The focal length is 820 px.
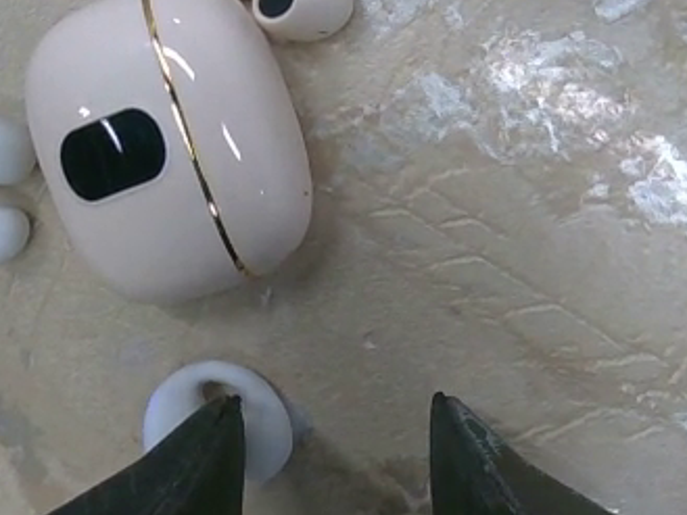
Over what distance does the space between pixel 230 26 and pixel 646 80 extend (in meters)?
0.072

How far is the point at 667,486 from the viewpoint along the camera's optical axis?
150 mm

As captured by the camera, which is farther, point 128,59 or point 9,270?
point 9,270

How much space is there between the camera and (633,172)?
146mm

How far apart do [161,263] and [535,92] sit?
7.2 centimetres

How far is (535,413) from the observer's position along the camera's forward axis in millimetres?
152

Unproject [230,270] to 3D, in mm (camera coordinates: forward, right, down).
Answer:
(139, -19, 2)

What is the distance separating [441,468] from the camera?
0.410 ft

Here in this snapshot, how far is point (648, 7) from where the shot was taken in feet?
0.472

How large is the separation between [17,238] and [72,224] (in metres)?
0.024

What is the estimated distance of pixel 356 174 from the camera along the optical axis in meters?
0.154

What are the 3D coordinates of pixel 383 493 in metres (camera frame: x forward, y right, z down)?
(0.158, 0.008, 0.046)

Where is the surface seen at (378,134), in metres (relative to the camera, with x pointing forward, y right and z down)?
(0.153, 0.006, -0.022)

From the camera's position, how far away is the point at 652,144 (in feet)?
0.478

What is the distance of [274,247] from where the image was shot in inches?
5.48

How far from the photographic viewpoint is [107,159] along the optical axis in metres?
0.136

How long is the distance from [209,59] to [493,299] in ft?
0.215

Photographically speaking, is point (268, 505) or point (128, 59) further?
point (268, 505)

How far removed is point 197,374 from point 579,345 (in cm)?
7.3
